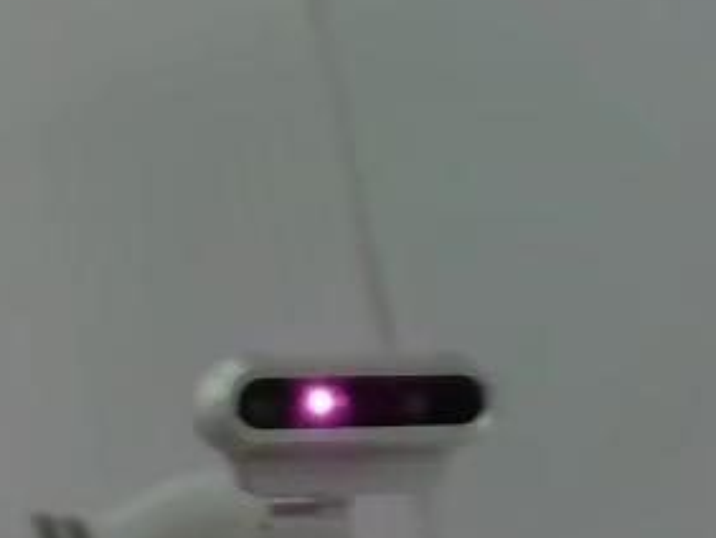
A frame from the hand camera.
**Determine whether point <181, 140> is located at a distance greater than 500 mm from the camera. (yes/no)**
Yes

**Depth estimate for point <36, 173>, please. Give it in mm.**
827

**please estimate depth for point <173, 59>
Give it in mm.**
837

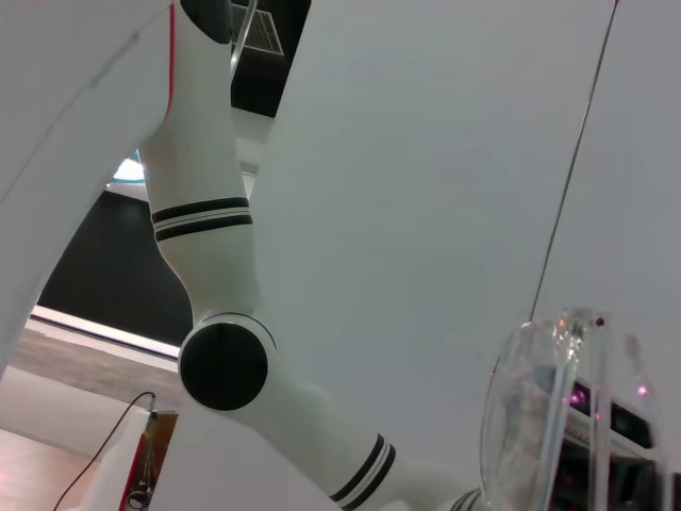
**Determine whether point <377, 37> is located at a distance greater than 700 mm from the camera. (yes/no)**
Yes

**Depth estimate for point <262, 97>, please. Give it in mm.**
4074

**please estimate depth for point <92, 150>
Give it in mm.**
317

